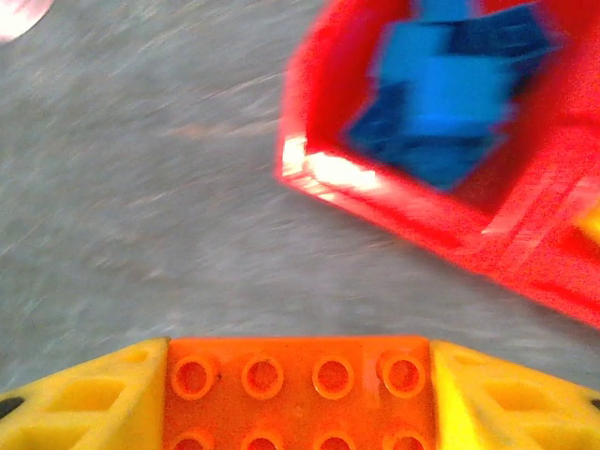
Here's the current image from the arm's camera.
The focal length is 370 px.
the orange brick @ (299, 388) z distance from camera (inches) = 3.2
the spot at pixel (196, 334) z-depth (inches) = 8.6
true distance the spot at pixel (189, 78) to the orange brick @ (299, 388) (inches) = 10.0
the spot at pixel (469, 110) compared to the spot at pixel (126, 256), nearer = spot at pixel (469, 110)
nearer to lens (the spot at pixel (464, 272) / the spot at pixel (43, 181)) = spot at pixel (464, 272)
